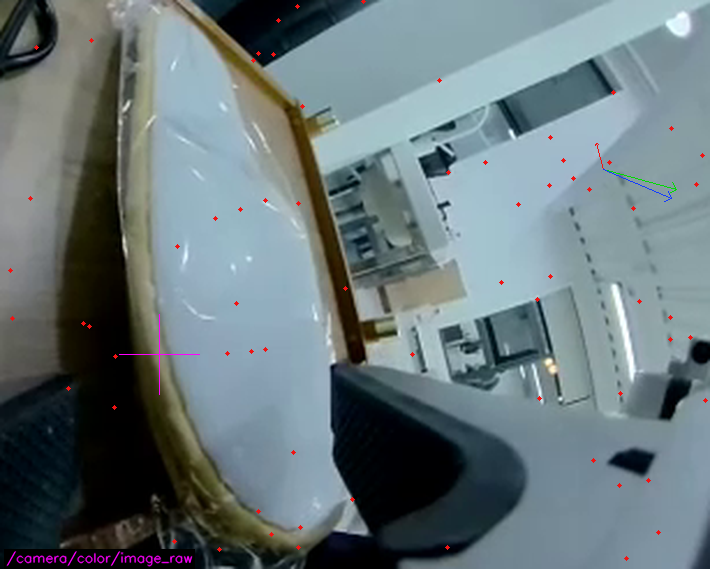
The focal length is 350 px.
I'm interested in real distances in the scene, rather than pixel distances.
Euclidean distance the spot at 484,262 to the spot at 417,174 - 3881 mm
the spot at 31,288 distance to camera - 79 mm
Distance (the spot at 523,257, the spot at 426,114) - 4162 mm
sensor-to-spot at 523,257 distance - 4453 mm
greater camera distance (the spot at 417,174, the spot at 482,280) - the spot at 482,280
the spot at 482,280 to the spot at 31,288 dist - 4778 mm
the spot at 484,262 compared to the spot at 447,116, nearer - the spot at 447,116
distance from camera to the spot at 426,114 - 745 mm
